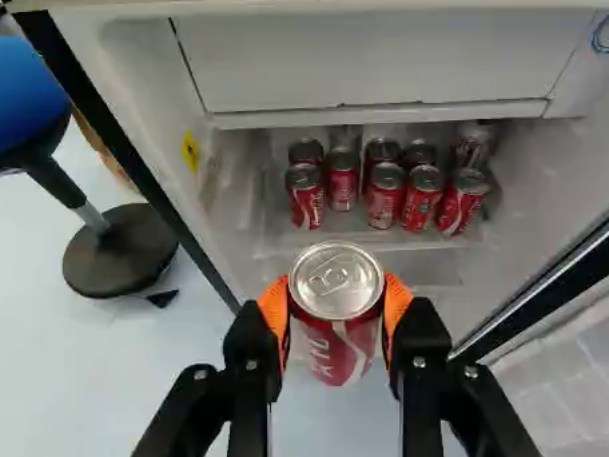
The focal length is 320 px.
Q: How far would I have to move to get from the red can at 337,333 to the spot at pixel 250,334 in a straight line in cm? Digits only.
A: 6.3
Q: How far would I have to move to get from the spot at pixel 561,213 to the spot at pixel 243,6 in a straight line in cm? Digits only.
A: 37.0
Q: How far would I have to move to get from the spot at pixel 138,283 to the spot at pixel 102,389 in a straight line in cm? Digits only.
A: 26.2
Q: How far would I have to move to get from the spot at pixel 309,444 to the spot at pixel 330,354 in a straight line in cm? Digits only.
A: 63.3
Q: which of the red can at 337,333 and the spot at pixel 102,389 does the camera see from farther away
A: spot at pixel 102,389
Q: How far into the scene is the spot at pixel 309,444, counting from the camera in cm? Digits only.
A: 69.8
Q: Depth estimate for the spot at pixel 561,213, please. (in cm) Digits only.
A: 33.0
